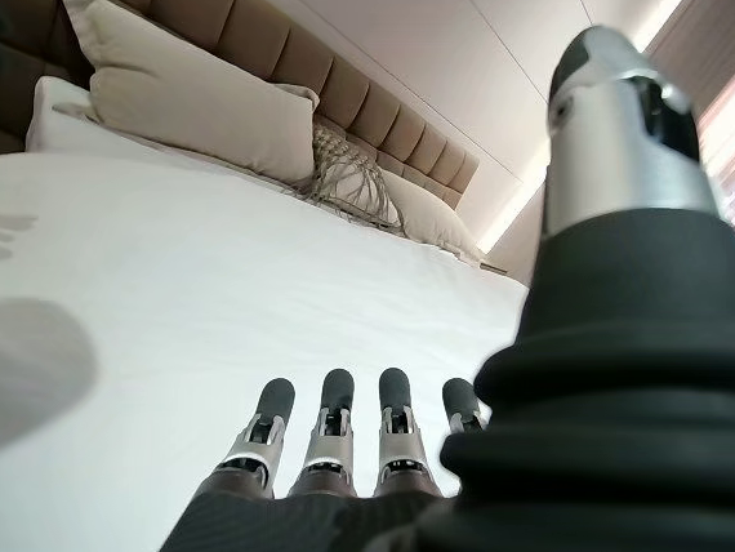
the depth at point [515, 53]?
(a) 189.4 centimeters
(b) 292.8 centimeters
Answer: (a)
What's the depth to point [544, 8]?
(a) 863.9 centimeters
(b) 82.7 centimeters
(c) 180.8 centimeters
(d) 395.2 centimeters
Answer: (c)
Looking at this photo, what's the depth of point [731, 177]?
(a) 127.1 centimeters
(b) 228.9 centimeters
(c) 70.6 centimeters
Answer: (b)
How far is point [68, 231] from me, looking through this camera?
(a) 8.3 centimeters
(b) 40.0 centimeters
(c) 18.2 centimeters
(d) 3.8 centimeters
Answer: (b)
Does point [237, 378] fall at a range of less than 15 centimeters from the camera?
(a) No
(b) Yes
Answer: (a)
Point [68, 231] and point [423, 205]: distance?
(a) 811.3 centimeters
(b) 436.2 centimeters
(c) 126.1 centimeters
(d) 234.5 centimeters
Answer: (c)
